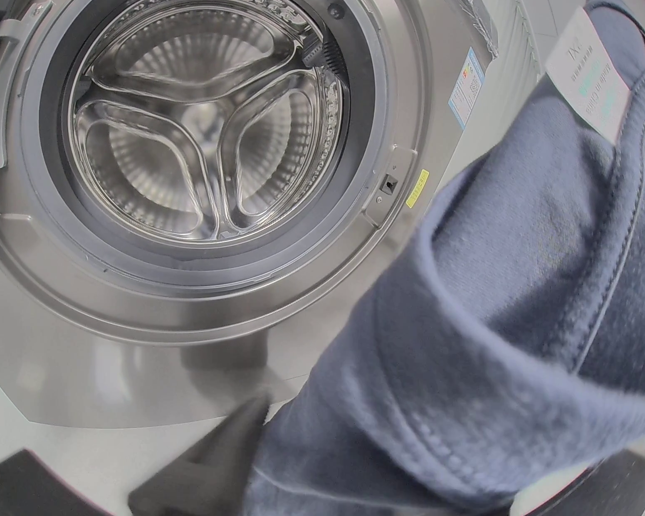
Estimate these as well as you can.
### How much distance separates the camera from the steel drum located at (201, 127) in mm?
330

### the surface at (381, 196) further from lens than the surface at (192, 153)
no

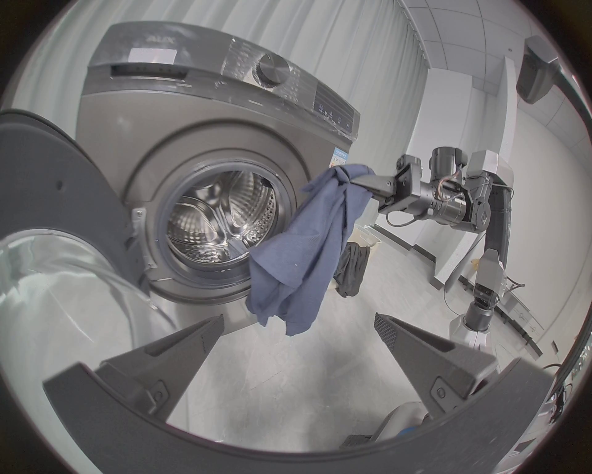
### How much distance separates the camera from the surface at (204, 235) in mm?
587

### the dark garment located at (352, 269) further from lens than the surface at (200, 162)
yes

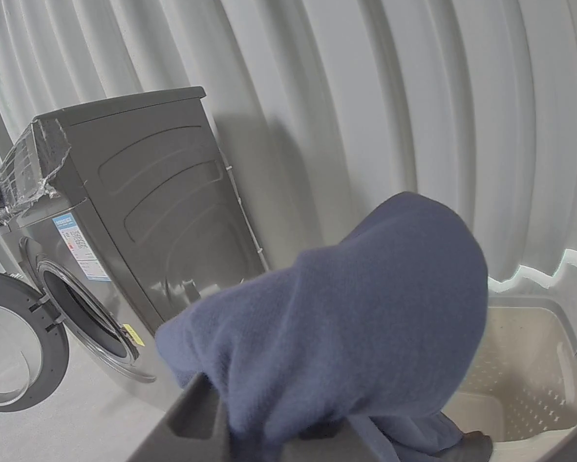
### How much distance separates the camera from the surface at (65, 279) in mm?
358

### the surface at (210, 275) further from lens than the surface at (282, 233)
no

